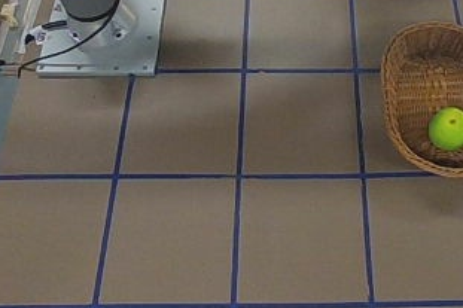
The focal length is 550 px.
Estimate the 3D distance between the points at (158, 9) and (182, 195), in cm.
45.3
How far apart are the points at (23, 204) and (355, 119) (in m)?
0.659
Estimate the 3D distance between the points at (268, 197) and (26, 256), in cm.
44.8
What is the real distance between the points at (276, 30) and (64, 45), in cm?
46.1
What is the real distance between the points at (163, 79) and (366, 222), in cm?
52.2
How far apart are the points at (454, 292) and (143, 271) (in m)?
0.548
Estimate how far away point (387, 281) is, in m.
0.963
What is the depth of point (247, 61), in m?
1.193
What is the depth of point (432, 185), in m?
1.052
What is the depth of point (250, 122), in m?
1.120
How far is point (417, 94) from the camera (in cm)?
112.8
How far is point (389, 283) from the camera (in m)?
0.961
